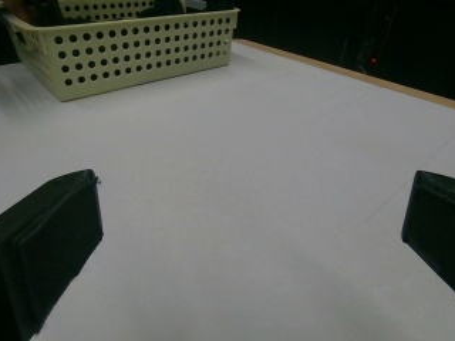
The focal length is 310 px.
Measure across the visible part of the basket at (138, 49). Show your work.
True size ≈ 30.1 cm
Edge pixels: (20, 58), (230, 53)
Size in pixels = √((230 − 20)² + (58 − 53)²) = 210 px
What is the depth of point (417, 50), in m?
1.563
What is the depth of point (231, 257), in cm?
18.9
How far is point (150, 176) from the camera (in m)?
0.252
